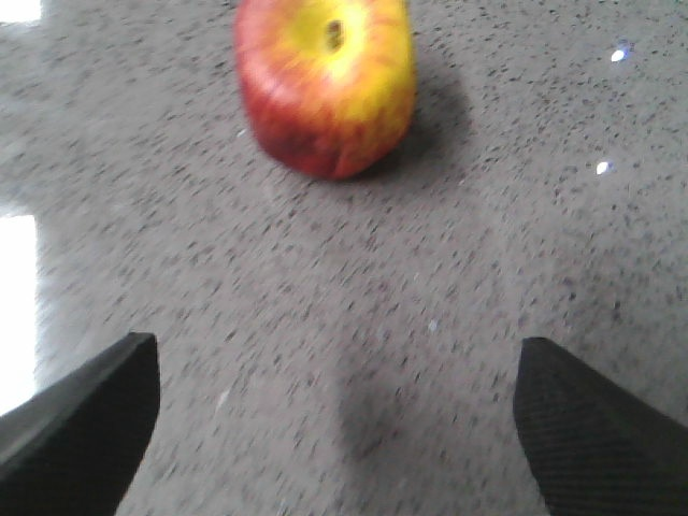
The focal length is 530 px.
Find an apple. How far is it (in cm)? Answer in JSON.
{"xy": [326, 67], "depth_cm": 15.7}
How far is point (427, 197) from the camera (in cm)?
22.1
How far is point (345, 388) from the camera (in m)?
0.196
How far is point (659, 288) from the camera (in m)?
0.217
